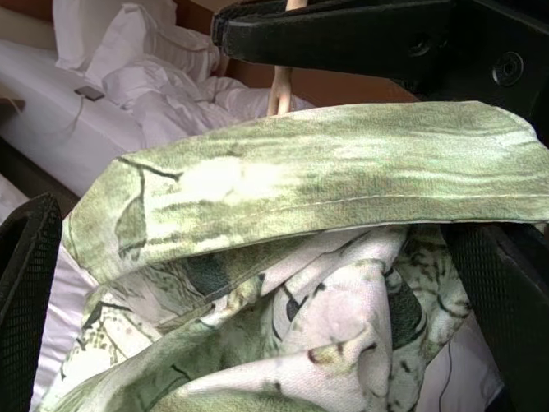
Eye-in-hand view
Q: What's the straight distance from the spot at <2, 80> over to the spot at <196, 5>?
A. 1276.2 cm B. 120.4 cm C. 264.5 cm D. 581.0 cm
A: B
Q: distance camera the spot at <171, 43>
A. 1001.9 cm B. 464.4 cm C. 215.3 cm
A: C
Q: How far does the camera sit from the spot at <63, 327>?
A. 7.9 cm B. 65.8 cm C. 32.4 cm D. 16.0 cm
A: B
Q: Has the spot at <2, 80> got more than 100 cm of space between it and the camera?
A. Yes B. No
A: A
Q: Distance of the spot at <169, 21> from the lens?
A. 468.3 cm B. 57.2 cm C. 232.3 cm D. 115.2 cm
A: C
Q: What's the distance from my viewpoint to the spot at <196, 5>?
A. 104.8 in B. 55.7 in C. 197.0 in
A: A
